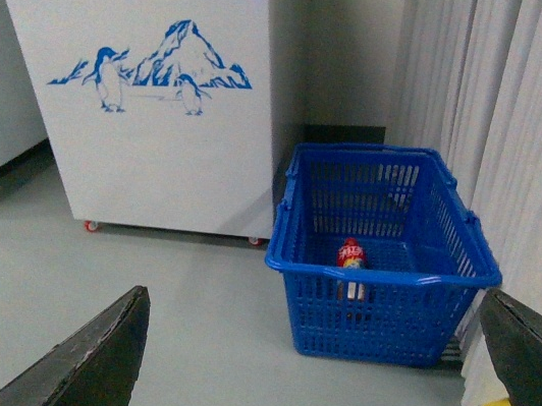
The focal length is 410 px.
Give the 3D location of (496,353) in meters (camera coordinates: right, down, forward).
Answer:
(0.053, 0.035, 0.092)

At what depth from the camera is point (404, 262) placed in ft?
2.959

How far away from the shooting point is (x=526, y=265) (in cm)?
51.2

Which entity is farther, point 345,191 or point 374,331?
point 345,191

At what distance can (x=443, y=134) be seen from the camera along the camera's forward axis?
2.729ft

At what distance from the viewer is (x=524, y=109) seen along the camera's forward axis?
0.496m

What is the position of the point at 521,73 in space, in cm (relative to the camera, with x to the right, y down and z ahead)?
(31.5, -16.3, 50.4)

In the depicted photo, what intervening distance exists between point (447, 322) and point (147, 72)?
0.693 m

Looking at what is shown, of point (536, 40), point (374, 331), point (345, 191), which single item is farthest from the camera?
point (345, 191)

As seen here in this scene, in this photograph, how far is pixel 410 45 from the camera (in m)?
1.119

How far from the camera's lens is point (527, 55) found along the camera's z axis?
49.0 centimetres

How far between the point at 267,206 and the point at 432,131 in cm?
41.4

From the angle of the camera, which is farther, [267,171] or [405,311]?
[267,171]

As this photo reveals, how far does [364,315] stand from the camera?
0.644 meters

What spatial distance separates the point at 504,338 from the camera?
8.9cm

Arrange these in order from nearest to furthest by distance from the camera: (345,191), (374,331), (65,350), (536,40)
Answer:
(65,350)
(536,40)
(374,331)
(345,191)

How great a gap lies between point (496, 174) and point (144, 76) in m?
0.647

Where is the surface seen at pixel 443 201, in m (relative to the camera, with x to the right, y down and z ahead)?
(0.318, -0.002, 0.739)

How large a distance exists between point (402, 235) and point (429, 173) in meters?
0.179

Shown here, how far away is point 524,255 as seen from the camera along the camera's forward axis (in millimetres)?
514

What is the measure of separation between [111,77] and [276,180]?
1.301ft

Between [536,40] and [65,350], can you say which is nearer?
[65,350]

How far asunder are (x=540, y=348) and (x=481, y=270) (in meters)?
0.549
